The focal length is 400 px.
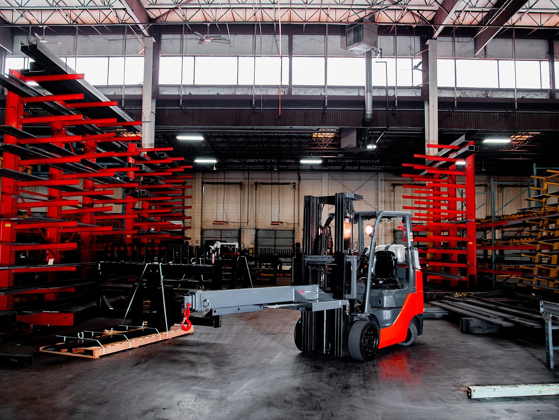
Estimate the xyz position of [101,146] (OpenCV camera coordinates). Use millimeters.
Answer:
(-5987, -2135, 13749)

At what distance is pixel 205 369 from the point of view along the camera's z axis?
20.5ft

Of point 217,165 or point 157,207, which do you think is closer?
point 157,207

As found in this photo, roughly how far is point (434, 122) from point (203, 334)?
589 inches

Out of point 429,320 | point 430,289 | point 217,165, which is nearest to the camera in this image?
point 429,320

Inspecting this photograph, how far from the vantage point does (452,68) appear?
2070 cm

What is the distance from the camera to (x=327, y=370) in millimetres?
6200

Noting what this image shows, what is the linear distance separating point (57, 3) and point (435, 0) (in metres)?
17.3

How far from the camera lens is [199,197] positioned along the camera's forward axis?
28.9 metres

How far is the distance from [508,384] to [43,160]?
31.6 feet

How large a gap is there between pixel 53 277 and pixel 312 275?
291 inches

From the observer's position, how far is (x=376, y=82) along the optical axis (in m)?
20.4

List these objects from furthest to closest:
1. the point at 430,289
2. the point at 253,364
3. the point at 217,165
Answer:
the point at 217,165 → the point at 430,289 → the point at 253,364

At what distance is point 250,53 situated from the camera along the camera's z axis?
20912 millimetres

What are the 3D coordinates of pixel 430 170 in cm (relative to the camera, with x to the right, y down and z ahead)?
(606, -158, 1609)

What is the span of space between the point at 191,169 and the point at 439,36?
58.5 ft

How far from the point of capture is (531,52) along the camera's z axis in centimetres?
2074

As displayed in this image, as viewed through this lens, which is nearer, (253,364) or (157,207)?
(253,364)

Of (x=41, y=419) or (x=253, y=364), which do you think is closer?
(x=41, y=419)

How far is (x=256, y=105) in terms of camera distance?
782 inches

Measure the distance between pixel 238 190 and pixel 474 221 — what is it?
18.5m

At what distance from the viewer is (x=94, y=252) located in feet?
43.9

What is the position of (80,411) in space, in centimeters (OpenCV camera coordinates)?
(-222, 225, 457)
